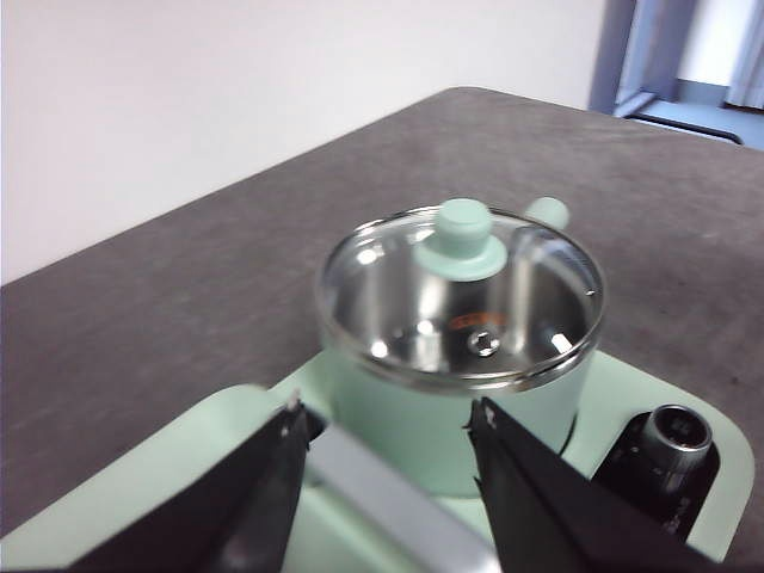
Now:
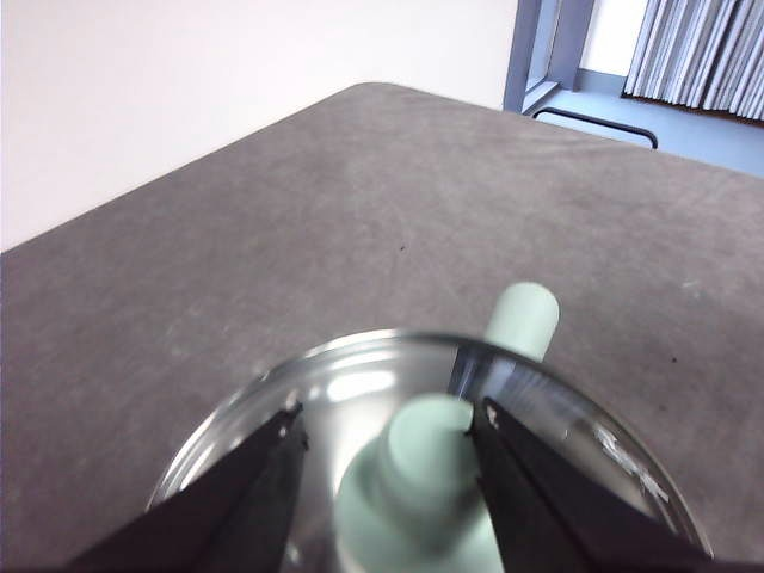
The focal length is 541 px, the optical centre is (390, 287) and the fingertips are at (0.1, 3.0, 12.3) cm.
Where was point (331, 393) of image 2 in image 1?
[410, 237]
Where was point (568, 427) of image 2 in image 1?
[547, 253]
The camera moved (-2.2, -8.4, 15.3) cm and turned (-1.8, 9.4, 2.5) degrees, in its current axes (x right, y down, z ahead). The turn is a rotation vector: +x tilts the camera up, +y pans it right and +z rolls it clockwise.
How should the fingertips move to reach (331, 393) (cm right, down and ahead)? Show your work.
Match in image 1: (410, 237)
Lens distortion: small
With the camera's turn undone = (410, 237) rotated by (1.8, -9.4, -2.5) degrees = (318, 220)
Parallax in y = 220 − 393 = -173 px
Pixels from centre = 220 − 287 = -67 px
Depth = (focal length × move down − pixels from centre × move ahead) ÷ parallax = (541 × (-8.4) − (-67) × 15.3) ÷ (-173) = (-4544.4 − (-1025.1)) ÷ (-173) = -3519.3 ÷ (-173) = 20.3 cm
Right of the camera = (x − centre x) × depth ÷ focal length = (331 − 390) × 20.3 ÷ 541 = -2.2 cm
Down from the camera = (y − centre y) × depth ÷ focal length = (393 − 287) × 20.3 ÷ 541 = 4.0 cm
From the fingertips = (right, down, depth) − fingertips = (-2.2, 4.0, 20.3) − (0.1, 3.0, 12.3) = (-2.3, 1.0, 8.0) cm
Is that point where the fingertips would close? no
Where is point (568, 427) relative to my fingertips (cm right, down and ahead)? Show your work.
Match in image 1: (547, 253)
Lens distortion: small
With the camera's turn undone = (547, 253) rotated by (1.8, -9.4, -2.5) degrees = (453, 233)
Parallax in y = 233 − 427 = -194 px
Pixels from centre = 233 − 287 = -54 px
Depth = (focal length × move down − pixels from centre × move ahead) ÷ parallax = (541 × (-8.4) − (-54) × 15.3) ÷ (-194) = (-4544.4 − (-826.2)) ÷ (-194) = -3718.2 ÷ (-194) = 19.2 cm
Right of the camera = (x − centre x) × depth ÷ focal length = (568 − 390) × 19.2 ÷ 541 = 6.3 cm
Down from the camera = (y − centre y) × depth ÷ focal length = (427 − 287) × 19.2 ÷ 541 = 5.0 cm
From the fingertips = (right, down, depth) − fingertips = (6.3, 5.0, 19.2) − (0.1, 3.0, 12.3) = (6.2, 2.0, 6.9) cm
Is that point where the fingertips would close? no
